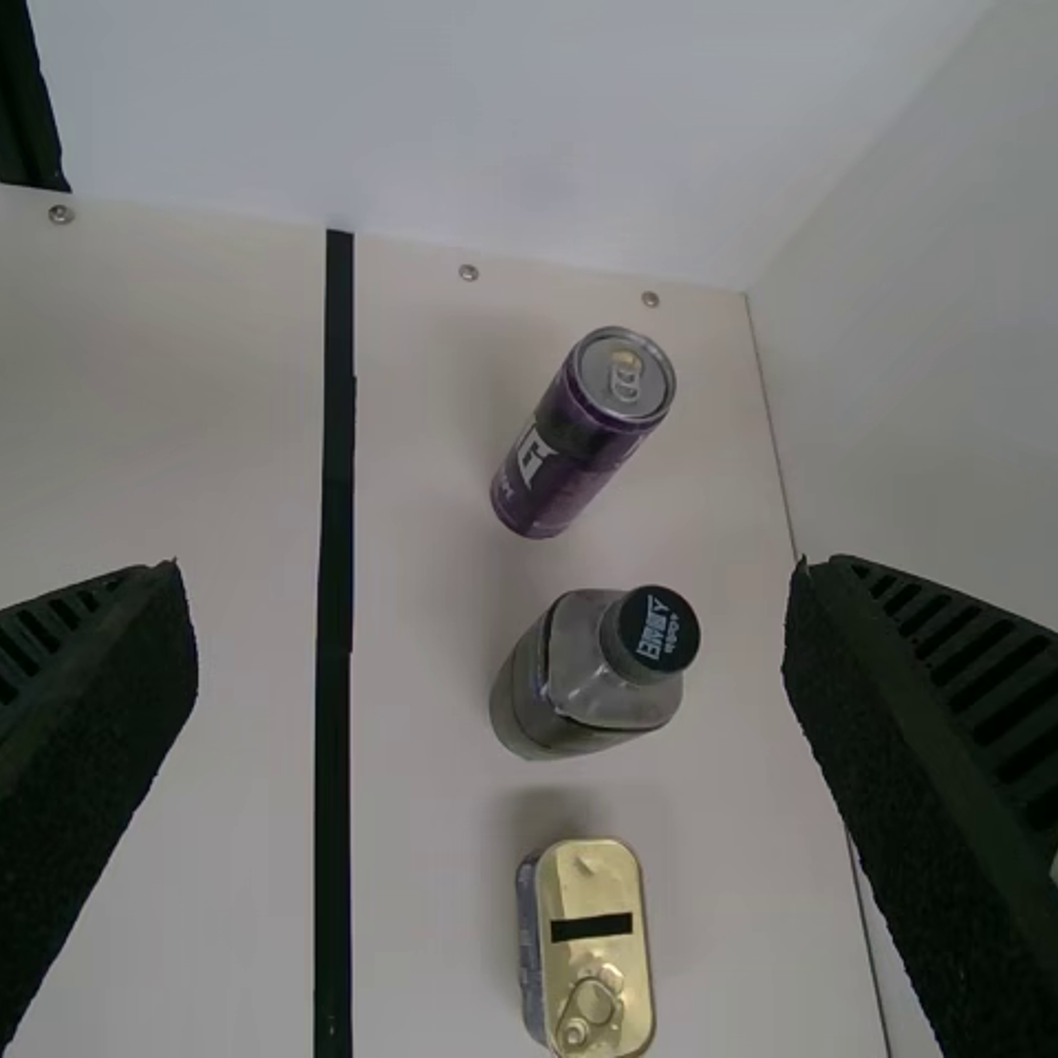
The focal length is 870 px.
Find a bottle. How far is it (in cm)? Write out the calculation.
Position in the image: (591, 677)
Opposite edges: (588, 589), (600, 747)
Size in pixels = sqrt((600 - 588)^2 + (747 - 589)^2) = 158 px
Actual size: about 7.5 cm
Depth = focal length * actual size / size in pixels = 870 * 7.5 / 158 = 41.3 cm
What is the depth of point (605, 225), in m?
0.607
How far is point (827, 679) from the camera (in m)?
0.095
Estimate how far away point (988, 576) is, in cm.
45.5
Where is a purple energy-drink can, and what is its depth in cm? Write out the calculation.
Position in the image: (607, 397)
Opposite edges: (540, 399), (618, 467)
Size in pixels = sqrt((618 - 540)^2 + (467 - 399)^2) = 103 px
Actual size: about 5.3 cm
Depth = focal length * actual size / size in pixels = 870 * 5.3 / 103 = 44.8 cm
